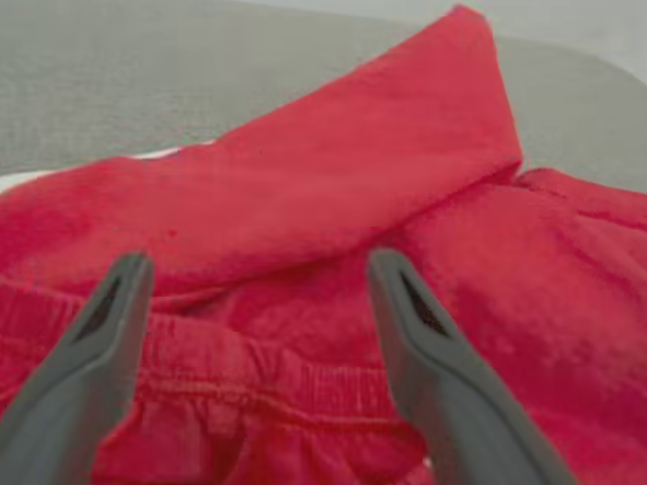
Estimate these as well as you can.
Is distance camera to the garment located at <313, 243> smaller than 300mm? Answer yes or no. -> yes
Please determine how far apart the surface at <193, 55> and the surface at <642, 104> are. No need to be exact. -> 429mm
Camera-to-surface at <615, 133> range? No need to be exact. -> 420mm
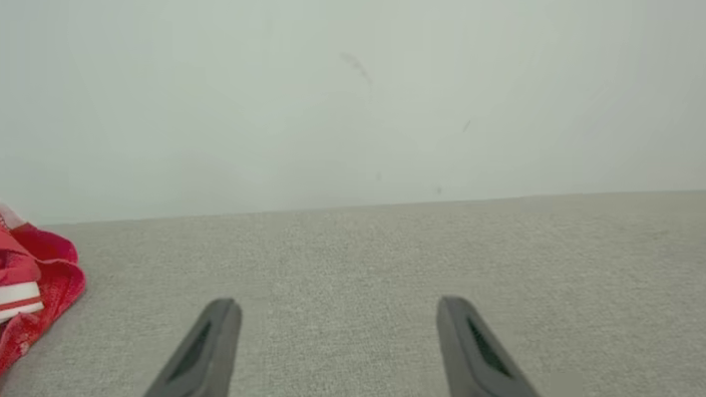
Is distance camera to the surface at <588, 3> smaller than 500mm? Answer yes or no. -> no
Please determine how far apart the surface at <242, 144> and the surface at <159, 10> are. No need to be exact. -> 182mm
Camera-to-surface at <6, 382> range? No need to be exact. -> 223mm
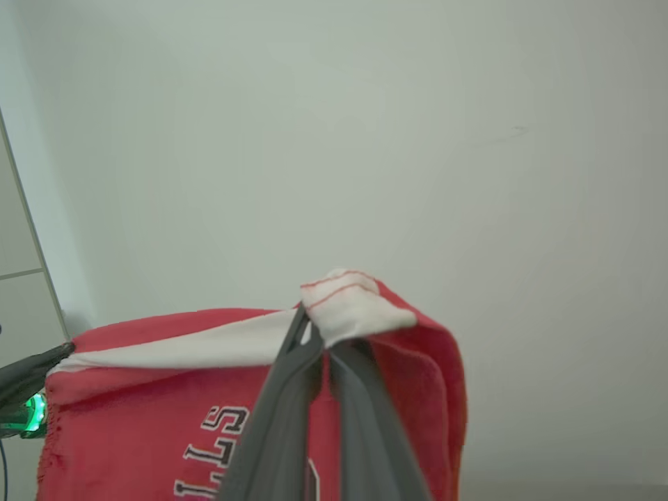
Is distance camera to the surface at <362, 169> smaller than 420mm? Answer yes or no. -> no
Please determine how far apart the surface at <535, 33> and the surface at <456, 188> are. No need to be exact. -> 272mm
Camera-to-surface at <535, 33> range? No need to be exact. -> 542mm
